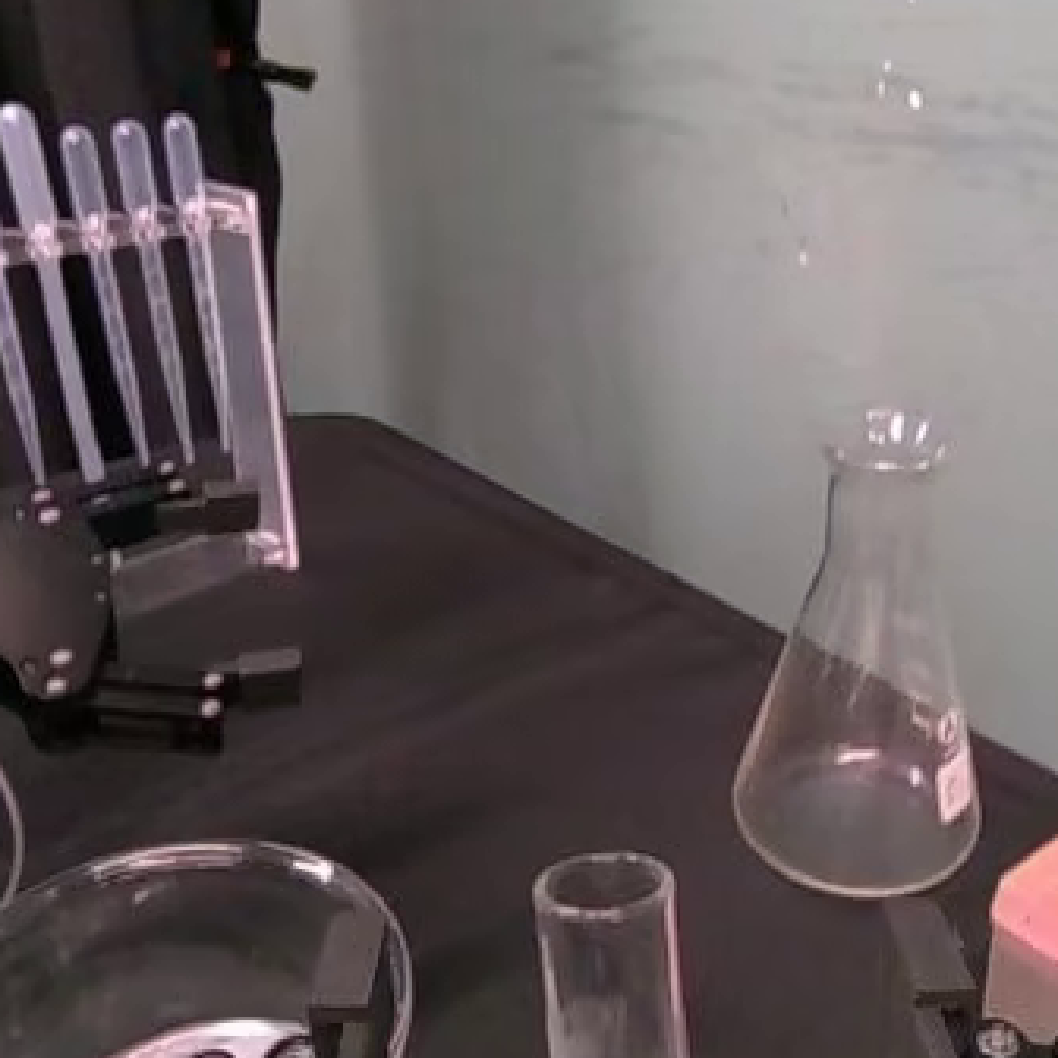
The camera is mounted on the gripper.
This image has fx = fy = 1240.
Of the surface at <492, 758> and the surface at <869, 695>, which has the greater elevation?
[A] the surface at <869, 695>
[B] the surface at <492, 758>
[A] the surface at <869, 695>
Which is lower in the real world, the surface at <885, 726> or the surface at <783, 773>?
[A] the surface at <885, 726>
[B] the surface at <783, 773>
[B] the surface at <783, 773>
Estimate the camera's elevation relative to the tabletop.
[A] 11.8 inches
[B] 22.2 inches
[A] 11.8 inches
